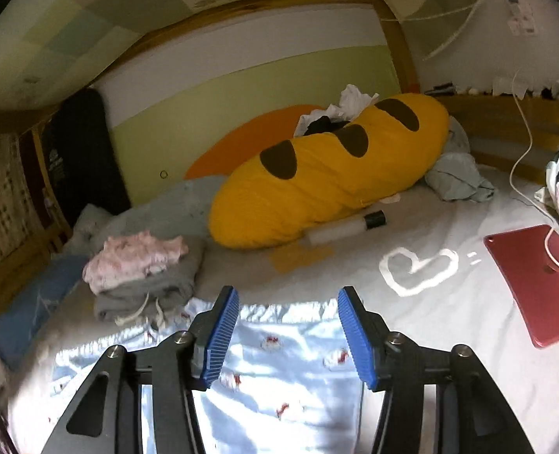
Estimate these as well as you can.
(1) What's the camera's distance to the grey bedsheet near column 463, row 317? Give it in m.
Solution: 0.210 m from the camera.
(2) what is distance of the surface at column 374, row 171 to the camera
Give it in m.
Solution: It's 0.507 m away.
(3) How far away does the surface at column 171, row 120 sit from the point where this was shot? Give it in m.
Solution: I'd say 0.929 m.
(4) What's the camera depth reading for the surface at column 469, row 100? Give it in m.
Solution: Somewhere near 0.589 m.
